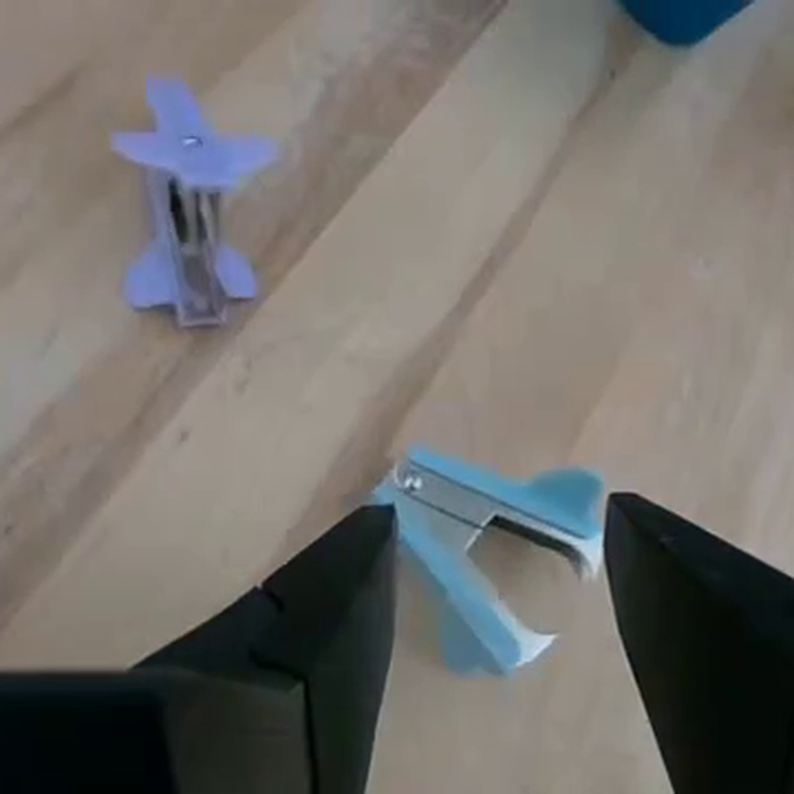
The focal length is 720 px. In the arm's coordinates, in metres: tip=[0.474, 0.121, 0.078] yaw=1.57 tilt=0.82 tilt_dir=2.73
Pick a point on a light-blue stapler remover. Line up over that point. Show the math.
Light-blue stapler remover: at (451, 497)
Where the gripper would land: (352, 581)
Gap right in the image ≈ 0.019 m
Gap up in the image ≈ 0.019 m
Image right, in the arm's axes = (cos(yaw), sin(yaw)) = (cos(1.57), sin(1.57)) = (0.001, 1.000)
Image up, in the arm's axes = (-sin(yaw), cos(yaw)) = (-1.000, 0.001)
Move = gap right * image right + gap up * image up = 0.019 * (0.001, 1.000) + 0.019 * (-1.000, 0.001) = (-0.019, 0.019) m
New position = tip + move = (0.474, 0.121) + (-0.019, 0.019) = (0.455, 0.140) m
Distance to move = sqrt((-0.019)^2 + 0.019^2) = 0.027 m
Already lined up (within 0.02 m)? 0.027 >= 0.02, so no
